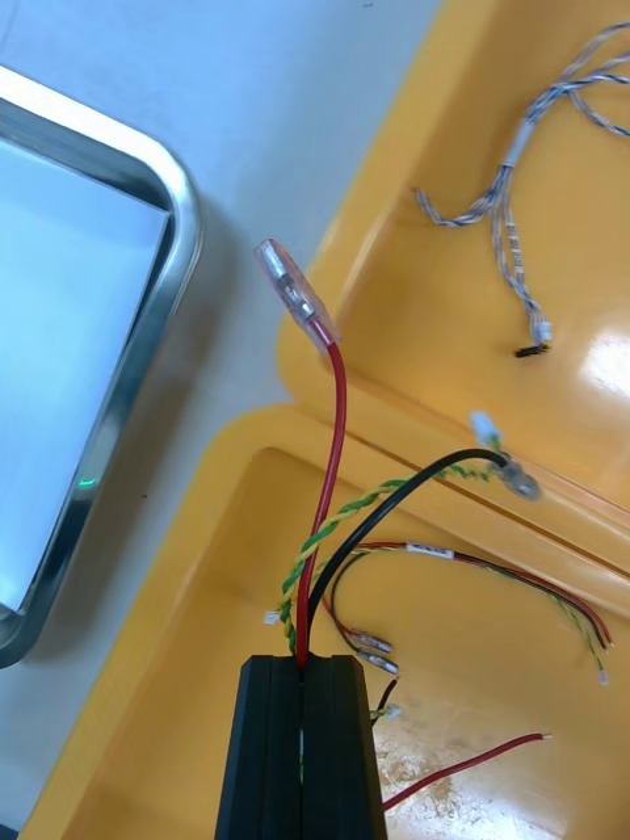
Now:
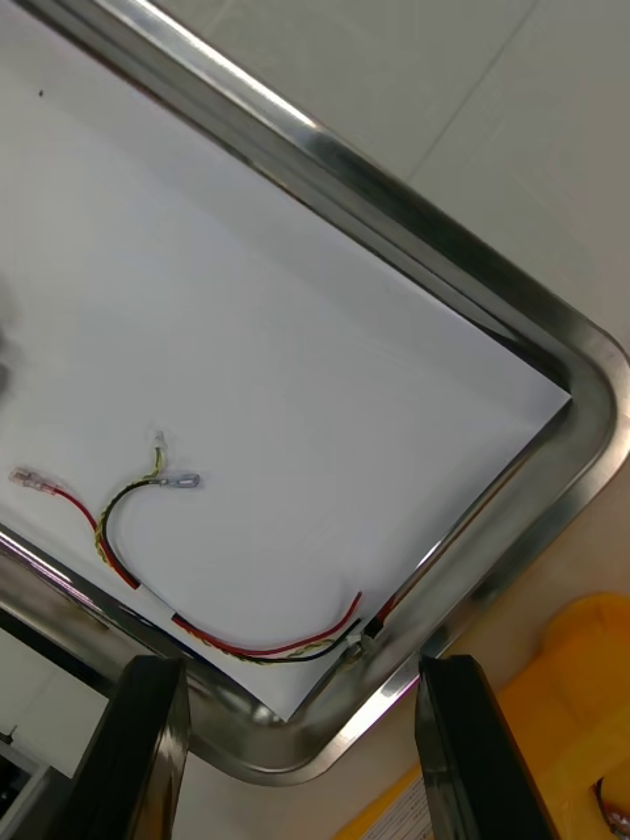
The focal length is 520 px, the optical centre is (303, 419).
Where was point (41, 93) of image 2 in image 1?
out of view
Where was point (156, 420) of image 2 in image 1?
out of view
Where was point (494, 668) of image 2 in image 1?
hidden
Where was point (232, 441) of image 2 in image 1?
out of view
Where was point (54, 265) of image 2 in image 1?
out of view
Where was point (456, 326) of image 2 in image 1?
[72, 179]
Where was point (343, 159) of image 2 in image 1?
out of view
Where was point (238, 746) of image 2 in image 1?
out of view
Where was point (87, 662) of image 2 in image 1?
out of view
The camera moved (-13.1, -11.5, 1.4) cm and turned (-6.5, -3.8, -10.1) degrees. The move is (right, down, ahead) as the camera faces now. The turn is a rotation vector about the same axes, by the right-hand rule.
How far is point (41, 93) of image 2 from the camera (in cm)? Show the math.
Match in image 1: out of view, so can't triangulate
Depth by eye ≈ 20.8 cm
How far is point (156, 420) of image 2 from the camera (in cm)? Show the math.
Match in image 1: out of view, so can't triangulate
Depth by eye ≈ 23.8 cm
